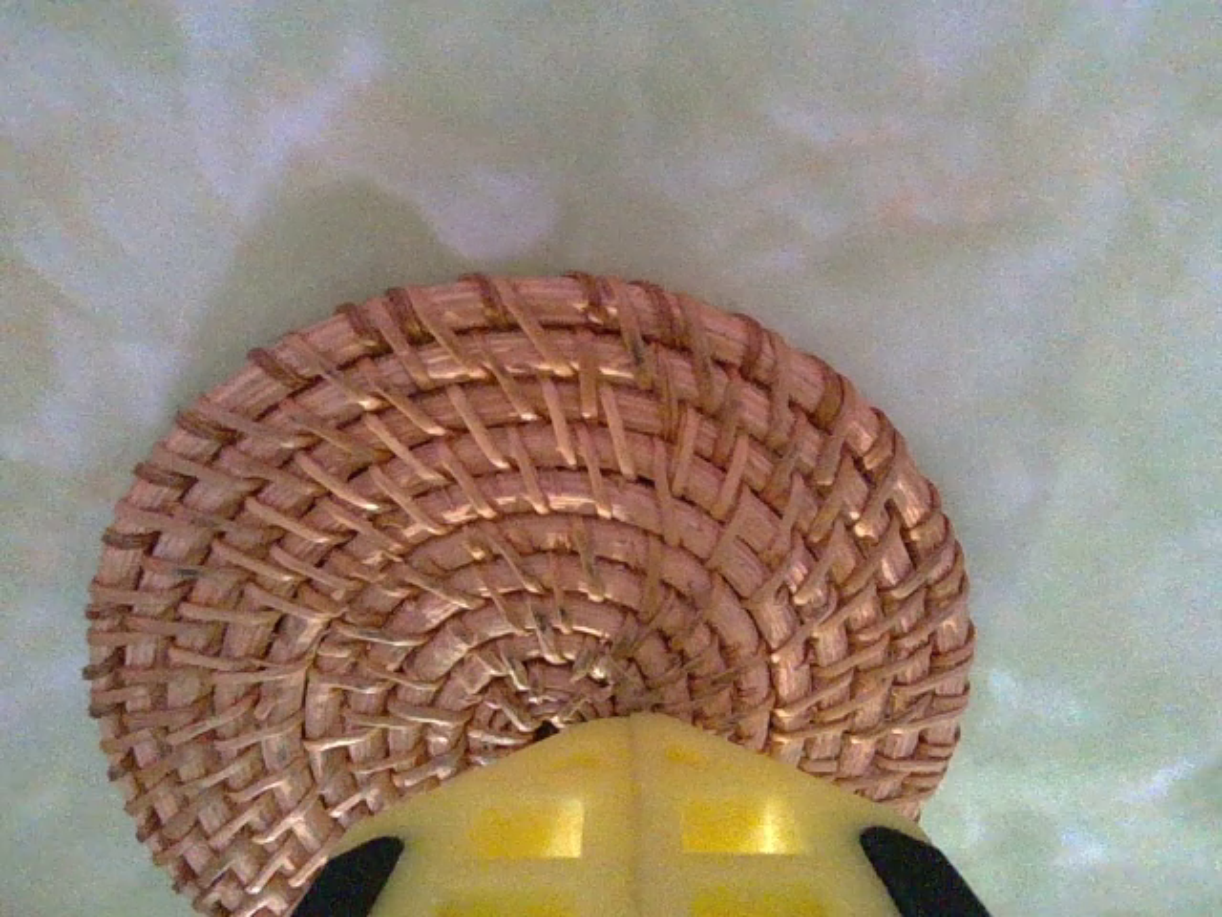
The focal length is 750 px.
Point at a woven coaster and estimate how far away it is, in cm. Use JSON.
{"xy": [516, 574], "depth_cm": 8.2}
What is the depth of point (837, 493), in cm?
8.2
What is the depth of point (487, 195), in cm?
7.4
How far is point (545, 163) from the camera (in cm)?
7.4
